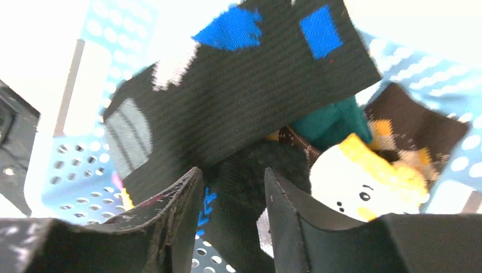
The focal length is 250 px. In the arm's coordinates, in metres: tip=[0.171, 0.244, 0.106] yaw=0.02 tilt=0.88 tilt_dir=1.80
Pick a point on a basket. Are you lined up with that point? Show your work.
Basket: at (74, 170)
Where the gripper would land, going straight down: (238, 169)
Error right in the image ~ -0.159 m
Error up in the image ~ -0.012 m
Image right, in the arm's axes = (cos(yaw), sin(yaw)) = (cos(0.02), sin(0.02)) = (1.000, 0.020)
Image up, in the arm's axes = (-sin(yaw), cos(yaw)) = (-0.020, 1.000)
Move = error right * image right + error up * image up = -0.159 * (1.000, 0.020) + (-0.012) * (-0.020, 1.000) = (-0.159, -0.015) m
Goal = tip + move = (0.171, 0.244) + (-0.159, -0.015) = (0.012, 0.229) m
Distance to move = sqrt((-0.159)**2 + (-0.015)**2) = 0.160 m
Lined up (within 0.02 m)? 0.160 >= 0.02, so no
